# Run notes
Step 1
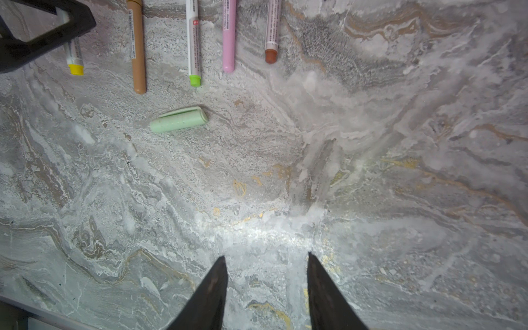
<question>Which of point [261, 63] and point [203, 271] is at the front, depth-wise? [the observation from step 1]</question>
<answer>Point [261, 63] is closer to the camera.</answer>
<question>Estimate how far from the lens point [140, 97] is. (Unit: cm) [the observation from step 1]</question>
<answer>19.6 cm or so.</answer>
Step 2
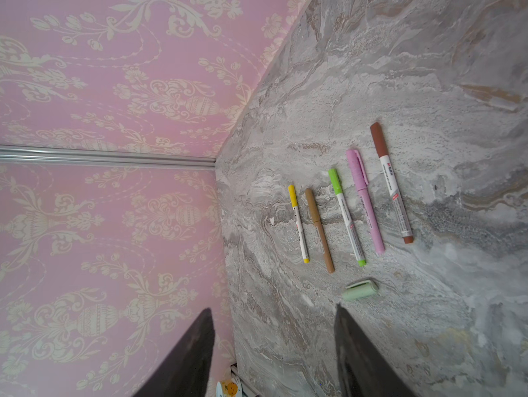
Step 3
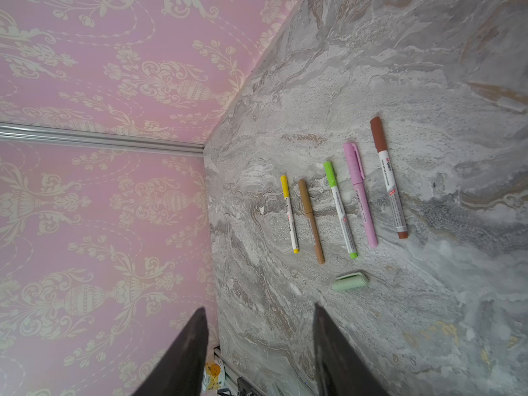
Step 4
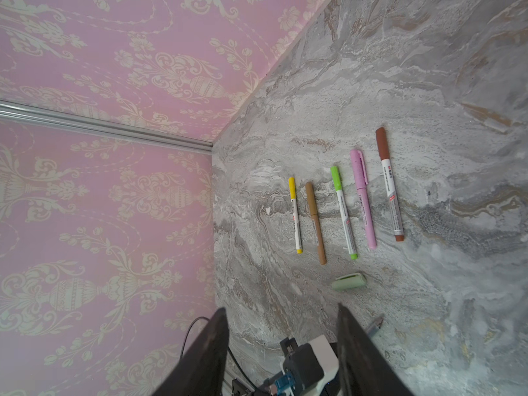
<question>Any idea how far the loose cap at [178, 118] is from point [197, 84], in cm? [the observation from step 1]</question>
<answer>Best guess: 3.6 cm.</answer>
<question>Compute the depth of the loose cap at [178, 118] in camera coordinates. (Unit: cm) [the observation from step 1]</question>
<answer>Around 17.6 cm.</answer>
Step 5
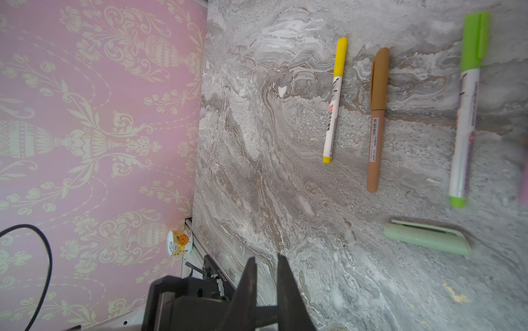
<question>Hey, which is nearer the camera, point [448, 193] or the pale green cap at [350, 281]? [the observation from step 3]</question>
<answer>Point [448, 193] is closer.</answer>
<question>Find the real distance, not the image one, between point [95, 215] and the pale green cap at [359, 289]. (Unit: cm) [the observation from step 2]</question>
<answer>It comes to 81.6 cm.</answer>
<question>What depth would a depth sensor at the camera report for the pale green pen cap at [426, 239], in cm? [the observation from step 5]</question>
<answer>Its depth is about 15.8 cm.</answer>
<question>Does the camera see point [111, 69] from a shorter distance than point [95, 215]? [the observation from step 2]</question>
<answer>yes</answer>
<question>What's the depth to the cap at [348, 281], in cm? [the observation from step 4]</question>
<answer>Its depth is about 32.3 cm.</answer>
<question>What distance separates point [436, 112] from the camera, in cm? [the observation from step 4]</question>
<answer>The depth is 24.0 cm.</answer>
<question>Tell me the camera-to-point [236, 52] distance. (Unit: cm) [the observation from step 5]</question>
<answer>About 43.1 cm from the camera.</answer>
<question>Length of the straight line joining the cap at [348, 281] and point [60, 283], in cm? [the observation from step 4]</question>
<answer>Just about 77.8 cm.</answer>
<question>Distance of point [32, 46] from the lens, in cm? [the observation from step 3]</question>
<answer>Maybe 43.1 cm.</answer>
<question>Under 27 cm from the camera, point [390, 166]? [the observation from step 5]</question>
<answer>yes</answer>
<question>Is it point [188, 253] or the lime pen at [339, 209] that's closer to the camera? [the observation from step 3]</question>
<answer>It looks like the lime pen at [339, 209] is nearer.</answer>
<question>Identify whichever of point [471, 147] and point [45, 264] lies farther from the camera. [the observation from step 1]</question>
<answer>Point [45, 264] is the farther one.</answer>
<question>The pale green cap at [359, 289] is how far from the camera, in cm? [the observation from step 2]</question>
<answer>I'd say 30.1 cm.</answer>
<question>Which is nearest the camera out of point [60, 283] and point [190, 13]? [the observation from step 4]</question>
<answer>point [190, 13]</answer>
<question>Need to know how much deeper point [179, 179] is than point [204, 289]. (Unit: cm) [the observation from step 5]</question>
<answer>49.8 cm behind.</answer>
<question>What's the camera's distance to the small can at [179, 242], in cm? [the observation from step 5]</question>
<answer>That's 59.8 cm.</answer>
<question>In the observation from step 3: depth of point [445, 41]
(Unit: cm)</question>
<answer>That's 22.9 cm.</answer>
